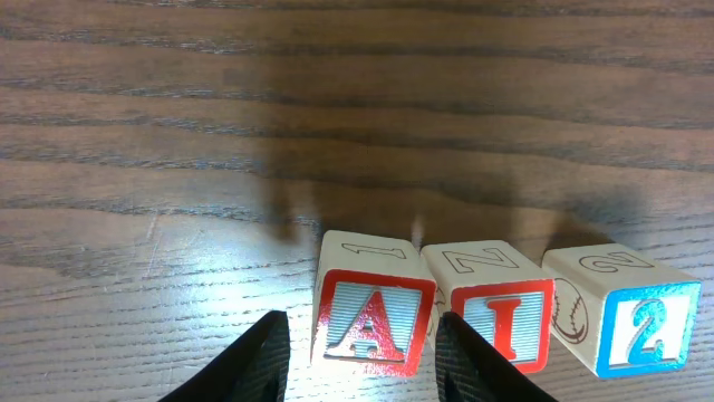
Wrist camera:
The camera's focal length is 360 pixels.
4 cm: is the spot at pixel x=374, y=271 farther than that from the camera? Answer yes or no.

yes

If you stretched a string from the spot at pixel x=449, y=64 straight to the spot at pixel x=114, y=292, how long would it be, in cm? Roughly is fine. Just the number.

13

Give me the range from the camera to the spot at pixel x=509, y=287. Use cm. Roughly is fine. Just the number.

10

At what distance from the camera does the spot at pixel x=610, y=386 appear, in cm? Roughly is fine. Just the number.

15

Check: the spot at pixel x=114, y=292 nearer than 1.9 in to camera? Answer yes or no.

no

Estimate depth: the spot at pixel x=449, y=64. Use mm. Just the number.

109

